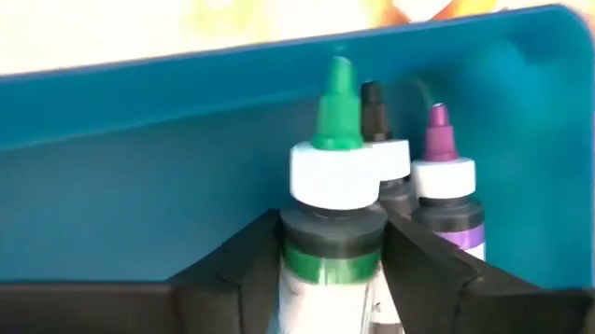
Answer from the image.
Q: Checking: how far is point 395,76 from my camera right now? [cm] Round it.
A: Estimated at 14 centimetres.
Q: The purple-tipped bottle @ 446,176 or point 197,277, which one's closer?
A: That's point 197,277.
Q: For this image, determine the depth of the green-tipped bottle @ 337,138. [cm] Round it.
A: The camera is 8 centimetres from the green-tipped bottle @ 337,138.
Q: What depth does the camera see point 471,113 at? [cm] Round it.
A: Around 14 centimetres.
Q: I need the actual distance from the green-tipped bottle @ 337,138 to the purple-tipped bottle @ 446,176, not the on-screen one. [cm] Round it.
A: My estimate is 6 centimetres.
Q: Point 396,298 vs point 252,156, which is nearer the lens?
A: Going with point 396,298.
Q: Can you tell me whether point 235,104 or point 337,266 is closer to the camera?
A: Looks like point 337,266.
